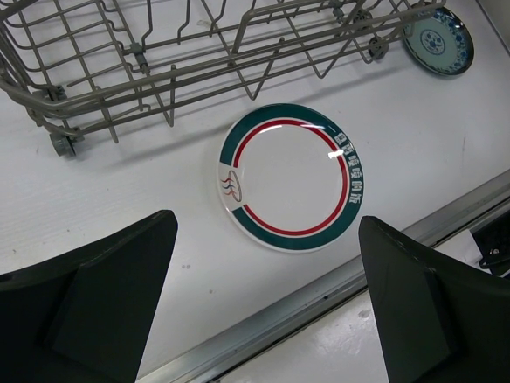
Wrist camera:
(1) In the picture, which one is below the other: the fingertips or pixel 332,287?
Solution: Pixel 332,287
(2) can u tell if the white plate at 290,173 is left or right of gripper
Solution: Right
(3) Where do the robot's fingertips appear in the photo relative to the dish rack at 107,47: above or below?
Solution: Below
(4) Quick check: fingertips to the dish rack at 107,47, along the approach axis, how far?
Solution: 310 mm
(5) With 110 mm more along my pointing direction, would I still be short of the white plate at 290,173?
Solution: Yes
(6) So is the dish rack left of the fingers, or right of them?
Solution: Left
